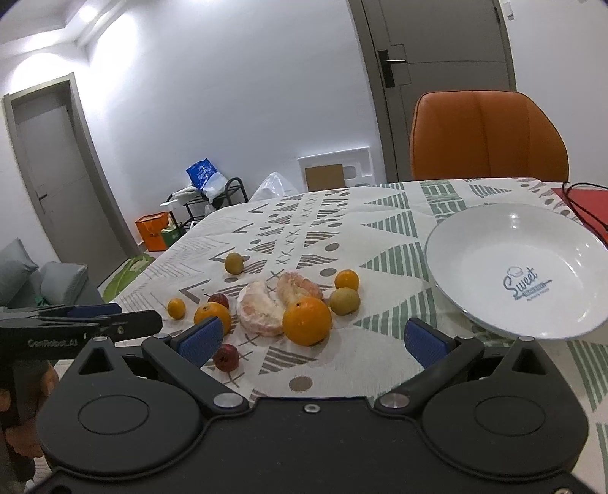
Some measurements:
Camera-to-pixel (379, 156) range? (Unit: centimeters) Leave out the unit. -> 161.1
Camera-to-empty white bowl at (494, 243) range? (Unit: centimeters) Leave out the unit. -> 26.9
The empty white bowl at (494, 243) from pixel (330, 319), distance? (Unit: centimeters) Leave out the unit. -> 20.2
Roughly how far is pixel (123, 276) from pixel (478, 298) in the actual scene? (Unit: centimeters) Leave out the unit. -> 271.6
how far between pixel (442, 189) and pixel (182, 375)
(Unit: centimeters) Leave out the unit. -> 47.3
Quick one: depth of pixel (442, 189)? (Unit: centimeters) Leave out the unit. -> 43.8
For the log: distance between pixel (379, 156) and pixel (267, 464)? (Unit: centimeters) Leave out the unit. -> 173.7
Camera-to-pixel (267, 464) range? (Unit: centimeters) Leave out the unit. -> 3.9
